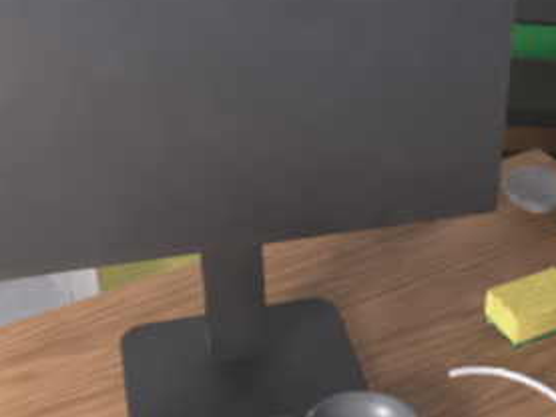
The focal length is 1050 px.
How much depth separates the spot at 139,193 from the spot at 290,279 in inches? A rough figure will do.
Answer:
10
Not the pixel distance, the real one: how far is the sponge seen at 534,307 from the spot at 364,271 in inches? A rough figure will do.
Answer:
8
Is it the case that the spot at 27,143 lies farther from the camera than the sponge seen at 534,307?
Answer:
nope
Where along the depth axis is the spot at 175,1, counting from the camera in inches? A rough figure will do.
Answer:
32
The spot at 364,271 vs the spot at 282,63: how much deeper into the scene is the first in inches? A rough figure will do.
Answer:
12
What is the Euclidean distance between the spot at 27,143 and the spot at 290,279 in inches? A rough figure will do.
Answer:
15
